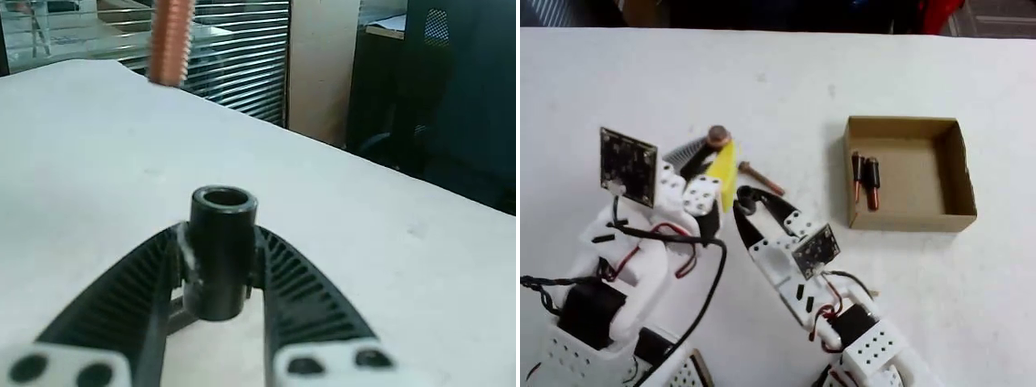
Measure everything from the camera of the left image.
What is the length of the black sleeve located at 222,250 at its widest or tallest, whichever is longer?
Around 4.2 cm, longest side.
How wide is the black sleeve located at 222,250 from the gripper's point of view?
Somewhere near 2.2 cm.
